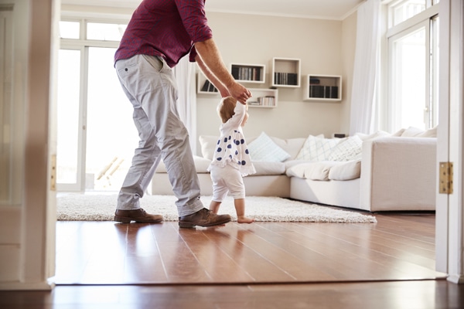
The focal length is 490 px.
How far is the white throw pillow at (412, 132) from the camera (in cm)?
444.5
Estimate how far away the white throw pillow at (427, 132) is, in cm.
414.5
